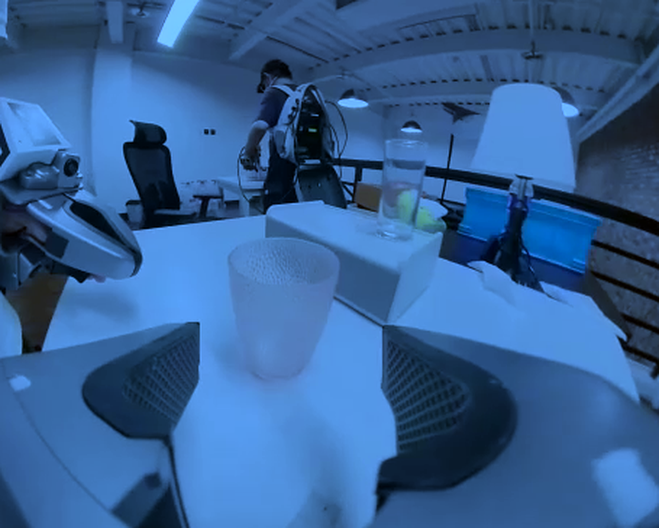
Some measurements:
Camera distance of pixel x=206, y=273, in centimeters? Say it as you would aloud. Twenty-nine centimetres
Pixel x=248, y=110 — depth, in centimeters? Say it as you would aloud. Three hundred seventeen centimetres
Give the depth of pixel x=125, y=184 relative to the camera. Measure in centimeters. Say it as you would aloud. Two hundred twenty-three centimetres
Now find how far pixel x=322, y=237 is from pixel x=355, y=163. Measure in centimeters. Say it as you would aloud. One hundred eighty-five centimetres
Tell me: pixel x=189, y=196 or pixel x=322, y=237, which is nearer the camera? Pixel x=322, y=237
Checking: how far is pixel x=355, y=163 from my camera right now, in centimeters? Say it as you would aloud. One hundred eighty-nine centimetres
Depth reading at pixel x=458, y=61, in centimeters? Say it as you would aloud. Two hundred sixty-five centimetres
